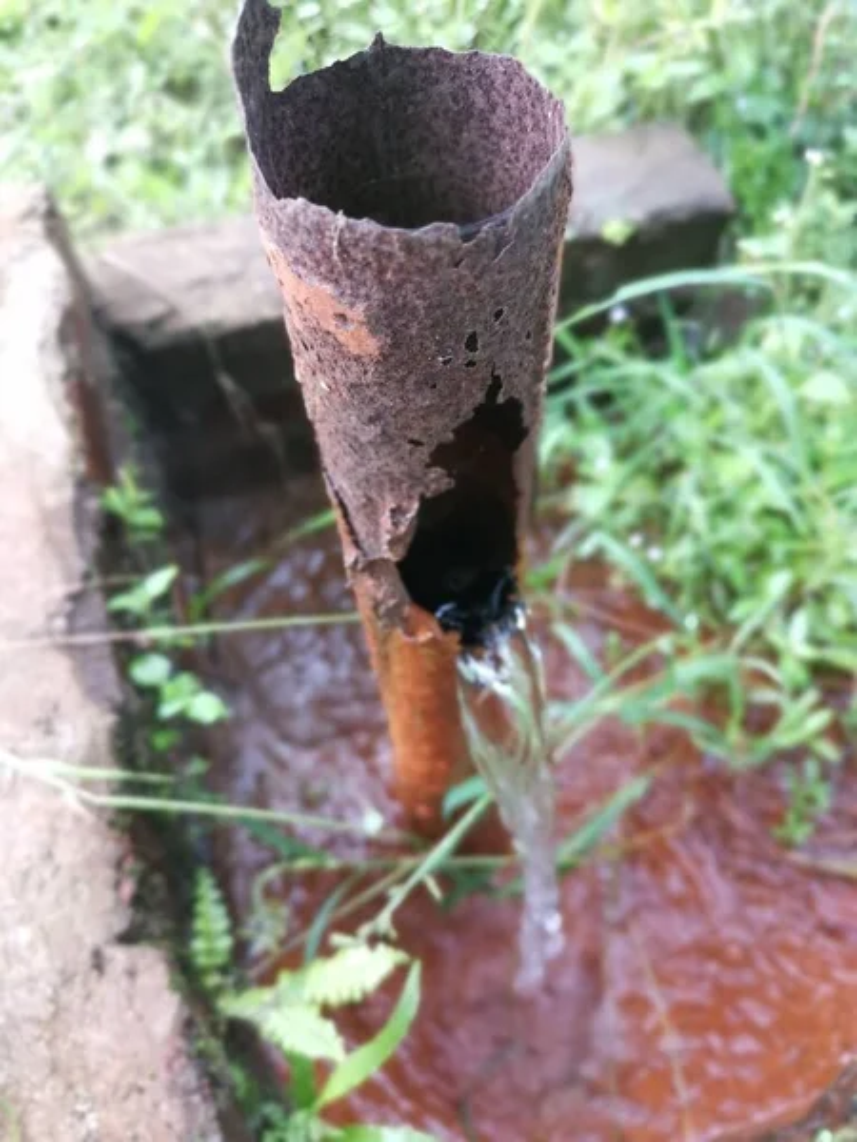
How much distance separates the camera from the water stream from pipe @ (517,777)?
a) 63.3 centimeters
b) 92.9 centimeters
b
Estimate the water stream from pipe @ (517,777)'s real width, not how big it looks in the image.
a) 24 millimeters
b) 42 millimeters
b
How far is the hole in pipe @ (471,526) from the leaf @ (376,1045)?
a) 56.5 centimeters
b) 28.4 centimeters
b
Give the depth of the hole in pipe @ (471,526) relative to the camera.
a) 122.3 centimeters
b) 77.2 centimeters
b
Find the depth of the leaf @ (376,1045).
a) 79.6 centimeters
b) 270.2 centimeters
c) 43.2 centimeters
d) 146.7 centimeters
a
